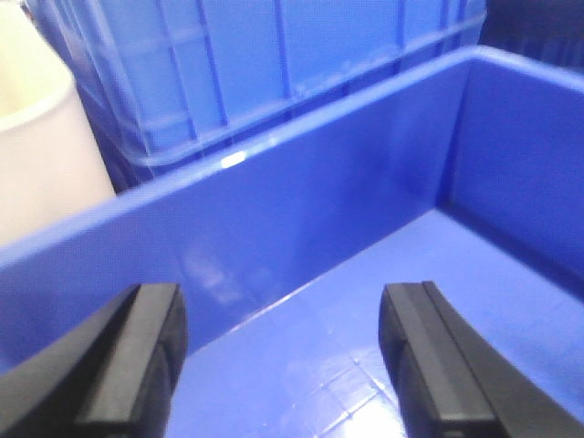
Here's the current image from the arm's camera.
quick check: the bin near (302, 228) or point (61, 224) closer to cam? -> The closer one is point (61, 224).
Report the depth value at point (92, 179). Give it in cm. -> I'd estimate 34.4 cm.
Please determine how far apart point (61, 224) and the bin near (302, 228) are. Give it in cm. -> It comes to 19.8 cm.
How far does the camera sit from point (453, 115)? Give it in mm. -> 454 mm, roughly.
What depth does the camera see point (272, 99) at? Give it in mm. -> Close to 404 mm.
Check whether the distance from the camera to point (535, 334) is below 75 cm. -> yep
